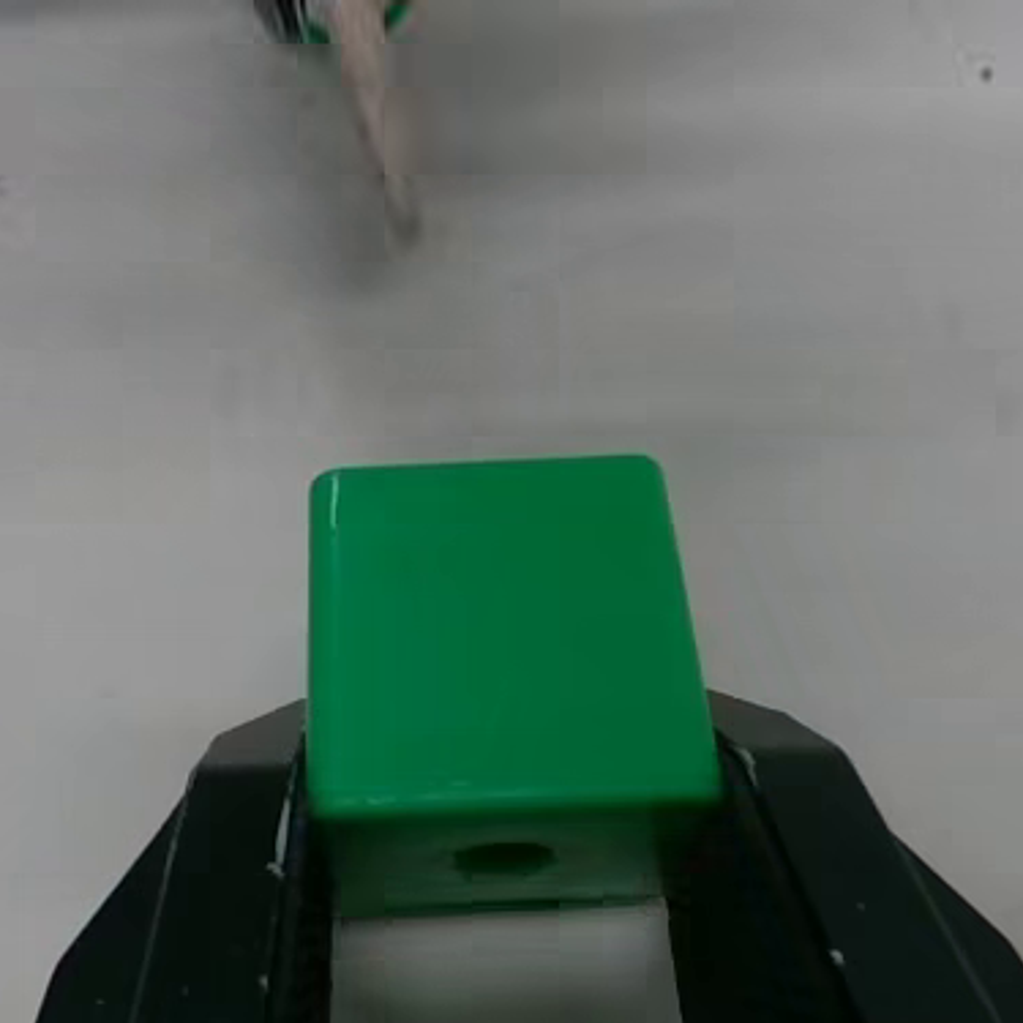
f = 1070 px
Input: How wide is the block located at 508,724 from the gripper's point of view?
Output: 2.7 cm
